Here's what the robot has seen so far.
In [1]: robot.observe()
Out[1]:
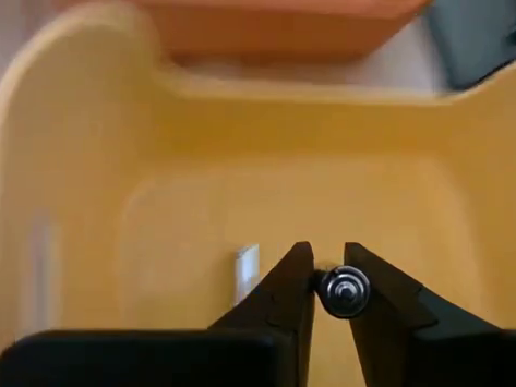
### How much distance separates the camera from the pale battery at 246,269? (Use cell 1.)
About 15.9 cm.

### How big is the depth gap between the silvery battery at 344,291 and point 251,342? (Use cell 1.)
About 4.2 cm.

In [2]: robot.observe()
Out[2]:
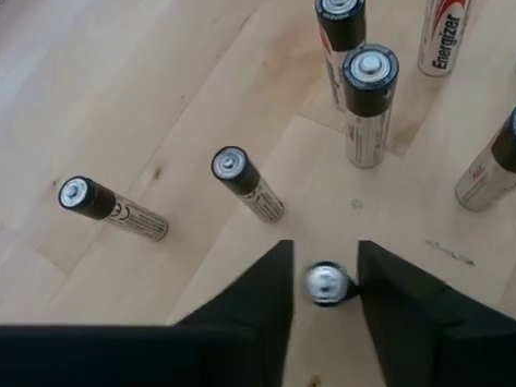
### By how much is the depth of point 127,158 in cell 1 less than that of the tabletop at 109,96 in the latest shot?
3.4 cm.

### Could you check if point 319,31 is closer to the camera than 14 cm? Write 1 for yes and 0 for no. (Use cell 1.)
0

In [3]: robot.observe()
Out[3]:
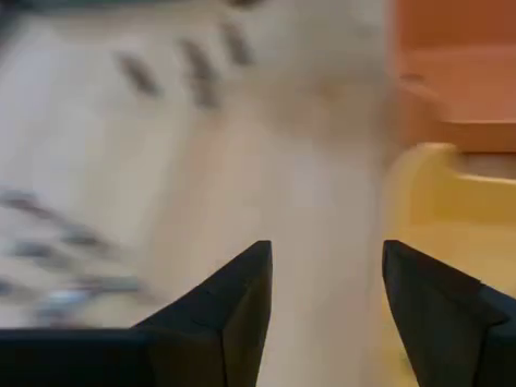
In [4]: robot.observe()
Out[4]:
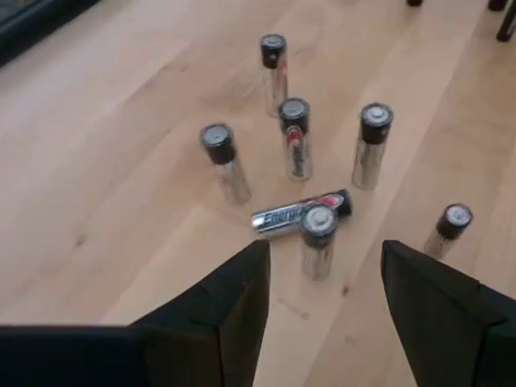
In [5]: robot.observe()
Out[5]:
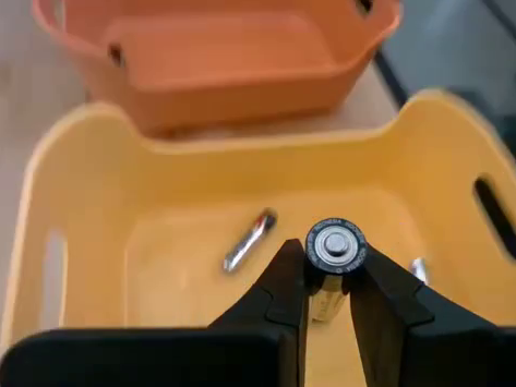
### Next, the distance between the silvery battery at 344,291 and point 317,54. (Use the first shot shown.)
About 15.8 cm.

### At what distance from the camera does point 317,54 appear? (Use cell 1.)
About 19.7 cm.

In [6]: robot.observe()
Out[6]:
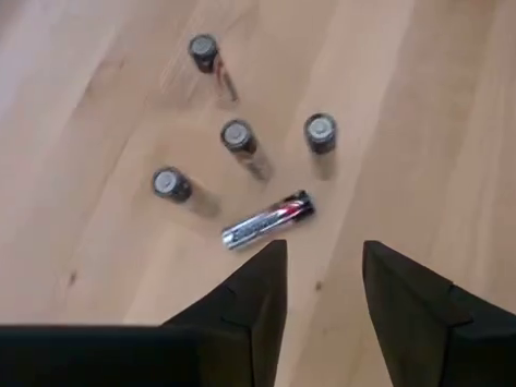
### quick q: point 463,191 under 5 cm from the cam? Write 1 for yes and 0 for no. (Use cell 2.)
0

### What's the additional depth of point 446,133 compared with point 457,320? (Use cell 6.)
About 13.2 cm.

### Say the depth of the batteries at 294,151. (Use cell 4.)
About 17.6 cm.

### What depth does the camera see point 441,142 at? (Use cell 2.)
About 12.6 cm.

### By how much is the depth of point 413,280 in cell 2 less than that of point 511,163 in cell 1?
7.8 cm.

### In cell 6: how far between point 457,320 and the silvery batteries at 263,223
About 13.1 cm.

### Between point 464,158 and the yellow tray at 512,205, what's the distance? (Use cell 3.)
About 7.1 cm.

